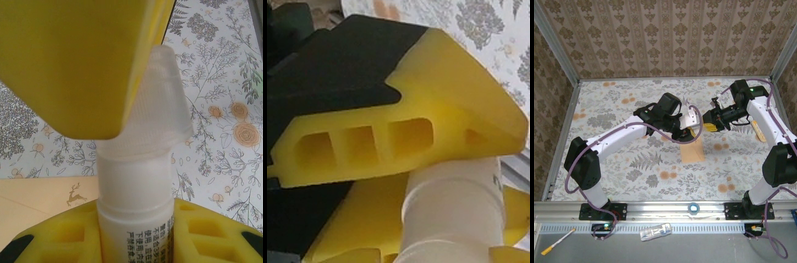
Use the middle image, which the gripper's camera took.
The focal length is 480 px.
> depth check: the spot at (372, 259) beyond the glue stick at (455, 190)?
No
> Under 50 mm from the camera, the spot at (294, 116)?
No
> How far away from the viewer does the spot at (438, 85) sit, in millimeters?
113 mm
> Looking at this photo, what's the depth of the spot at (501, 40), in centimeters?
43.1 cm
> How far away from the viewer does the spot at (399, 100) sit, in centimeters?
11.0 cm
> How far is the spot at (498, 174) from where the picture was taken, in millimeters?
124 mm
